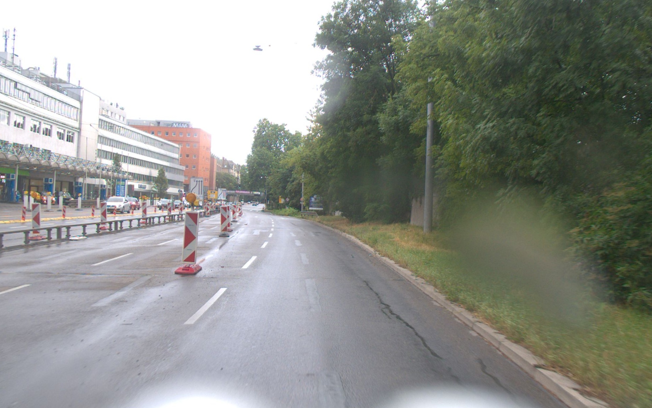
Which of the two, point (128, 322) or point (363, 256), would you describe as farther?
point (363, 256)

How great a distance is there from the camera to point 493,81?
38.6ft

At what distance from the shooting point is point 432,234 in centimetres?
2317

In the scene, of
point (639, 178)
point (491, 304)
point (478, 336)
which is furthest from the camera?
point (639, 178)

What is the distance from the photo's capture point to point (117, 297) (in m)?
9.23

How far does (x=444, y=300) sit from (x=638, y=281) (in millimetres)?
2718

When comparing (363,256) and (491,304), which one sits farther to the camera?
(363,256)

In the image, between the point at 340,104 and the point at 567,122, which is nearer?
the point at 567,122

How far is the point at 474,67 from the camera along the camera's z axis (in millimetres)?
11471

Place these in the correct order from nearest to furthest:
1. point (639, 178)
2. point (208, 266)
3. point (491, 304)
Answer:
point (491, 304)
point (639, 178)
point (208, 266)

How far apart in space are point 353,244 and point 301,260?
7.29 m

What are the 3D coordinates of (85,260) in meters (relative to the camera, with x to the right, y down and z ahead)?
(-6.22, 1.39, 14.82)

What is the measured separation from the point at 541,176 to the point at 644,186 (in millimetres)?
2421

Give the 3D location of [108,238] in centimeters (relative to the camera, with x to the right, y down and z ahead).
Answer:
(-881, 132, 2317)

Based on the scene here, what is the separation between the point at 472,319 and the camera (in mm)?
7500

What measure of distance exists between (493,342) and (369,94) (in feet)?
85.4

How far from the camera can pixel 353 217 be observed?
37.9m

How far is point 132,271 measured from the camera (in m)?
12.6

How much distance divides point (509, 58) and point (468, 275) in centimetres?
408

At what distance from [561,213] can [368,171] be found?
971 inches

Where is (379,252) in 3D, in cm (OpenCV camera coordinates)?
(169, 145, 1805)

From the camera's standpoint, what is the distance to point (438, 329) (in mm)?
7171

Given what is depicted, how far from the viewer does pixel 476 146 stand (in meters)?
11.0
